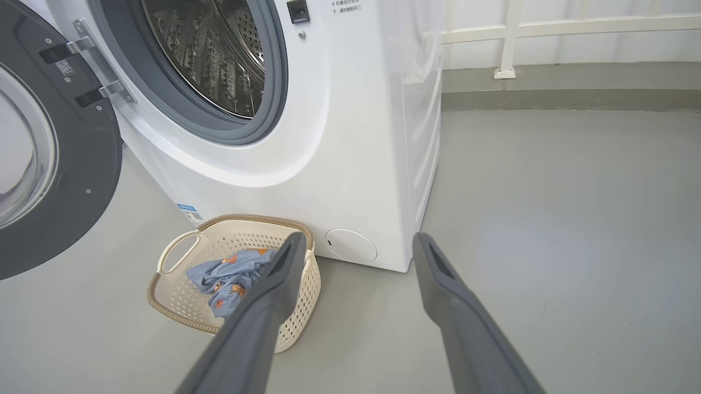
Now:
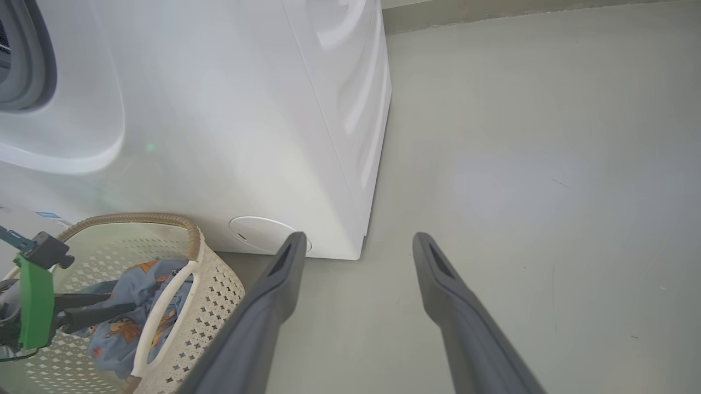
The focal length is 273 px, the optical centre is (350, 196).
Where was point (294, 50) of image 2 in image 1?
[404, 143]
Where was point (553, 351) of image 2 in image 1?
[540, 353]
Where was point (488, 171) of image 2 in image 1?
[508, 227]
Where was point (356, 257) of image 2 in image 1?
[404, 271]
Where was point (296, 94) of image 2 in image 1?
[400, 165]
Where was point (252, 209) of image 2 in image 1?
[348, 224]
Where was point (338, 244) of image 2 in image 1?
[397, 259]
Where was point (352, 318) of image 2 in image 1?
[398, 312]
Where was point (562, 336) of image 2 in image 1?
[547, 345]
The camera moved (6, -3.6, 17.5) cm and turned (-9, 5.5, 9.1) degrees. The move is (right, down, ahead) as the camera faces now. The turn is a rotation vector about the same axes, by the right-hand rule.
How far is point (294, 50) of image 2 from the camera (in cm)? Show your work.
In image 1: (404, 143)
Lens distortion: small
With the camera's turn undone = (404, 143) rotated by (9, -5.5, -9.1) degrees = (366, 92)
Shift in x = 366 - 294 = 72 px
Pixels from centre = 366 - 350 = 16 px
Depth = (focal length × move right - pixels from centre × move ahead) / shift = (273 × 6 - 16 × 17.5) / 72 = (1638 - 280) / 72 = 1358 / 72 = 18.9 cm
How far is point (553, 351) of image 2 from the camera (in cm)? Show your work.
In image 1: (540, 353)
Lens distortion: small
With the camera's turn undone = (540, 353) rotated by (9, -5.5, -9.1) degrees = (509, 268)
Shift in y = 268 - 351 = -83 px
Pixels from centre = 268 - 196 = 72 px
Depth = (focal length × move down - pixels from centre × move ahead) / shift = (273 × (-3.6) - 72 × 17.5) / (-83) = (-982.8 - 1260) / (-83) = -2242.8 / (-83) = 27.0 cm
